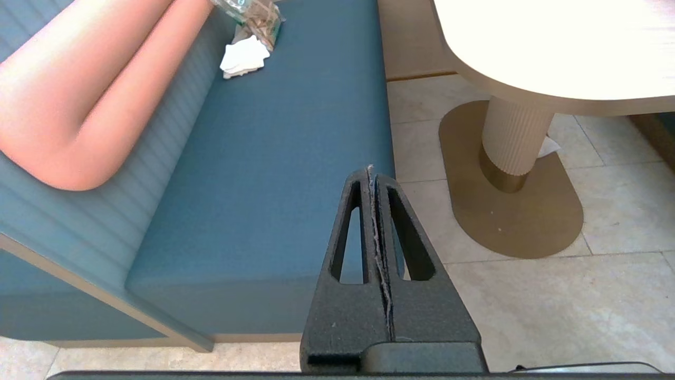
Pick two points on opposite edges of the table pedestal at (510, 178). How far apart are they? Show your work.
Actual size ≈ 44.1 cm
Endpoints: (451, 195), (561, 164)
Apparent size = √((561 − 451)² + (195 − 164)²) = 114 px
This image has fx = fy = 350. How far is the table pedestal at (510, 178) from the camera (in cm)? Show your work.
Distance from the camera = focal length × actual size / apparent size = 350 × 44.1 / 114 = 135.4 cm
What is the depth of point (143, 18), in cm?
73.4
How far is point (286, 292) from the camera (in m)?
0.644
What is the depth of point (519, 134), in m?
1.060
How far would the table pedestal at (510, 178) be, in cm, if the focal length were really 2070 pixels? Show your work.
Distance from the camera = focal length × actual size / apparent size = 2070 × 44.1 / 114 = 800.8 cm
